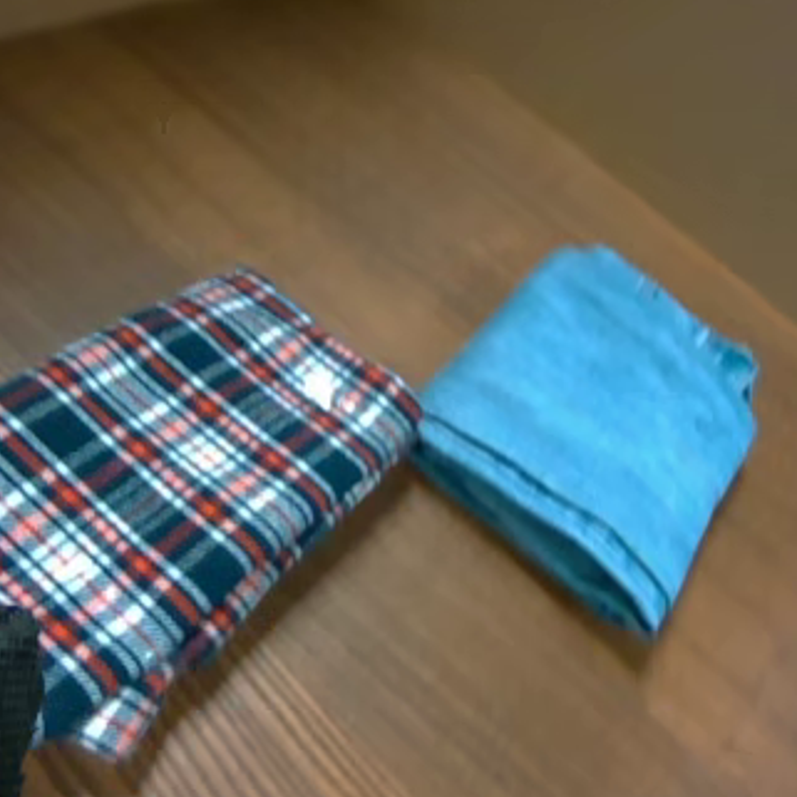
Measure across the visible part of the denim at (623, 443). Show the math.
True span ≈ 17.0 cm
Opposite edges: (480, 329), (713, 515)
Span in pixels = √((713 − 480)² + (515 − 329)²) = 298 px
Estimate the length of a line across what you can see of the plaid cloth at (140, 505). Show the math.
True span ≈ 14.1 cm
Opposite edges: (8, 381), (250, 609)
Span in pixels = √((250 − 8)² + (609 − 381)²) = 332 px
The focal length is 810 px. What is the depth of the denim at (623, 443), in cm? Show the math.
Depth = focal length × true span / span in pixels = 810 × 17.0 / 298 = 46.2 cm
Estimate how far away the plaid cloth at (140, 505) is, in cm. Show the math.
Depth = focal length × true span / span in pixels = 810 × 14.1 / 332 = 34.4 cm
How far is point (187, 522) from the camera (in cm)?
33.2
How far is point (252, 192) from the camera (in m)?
0.536
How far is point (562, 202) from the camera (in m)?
0.650
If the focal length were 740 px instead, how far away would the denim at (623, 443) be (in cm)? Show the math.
Depth = focal length × true span / span in pixels = 740 × 17.0 / 298 = 42.2 cm
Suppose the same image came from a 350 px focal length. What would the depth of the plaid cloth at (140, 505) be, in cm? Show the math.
Depth = focal length × true span / span in pixels = 350 × 14.1 / 332 = 14.9 cm
